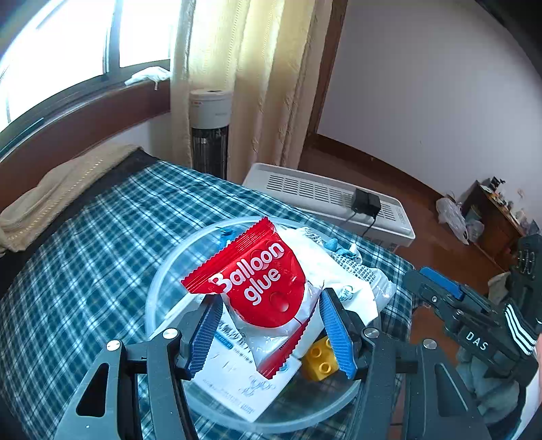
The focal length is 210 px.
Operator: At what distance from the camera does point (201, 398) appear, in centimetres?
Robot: 11.7 centimetres
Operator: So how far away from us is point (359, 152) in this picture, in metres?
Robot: 2.246 metres
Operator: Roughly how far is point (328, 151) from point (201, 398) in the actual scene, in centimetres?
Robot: 271.0 centimetres
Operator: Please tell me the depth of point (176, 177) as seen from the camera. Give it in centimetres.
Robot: 34.3 centimetres
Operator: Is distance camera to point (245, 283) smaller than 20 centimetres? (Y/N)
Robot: Y
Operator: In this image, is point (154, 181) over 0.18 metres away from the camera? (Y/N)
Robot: Y
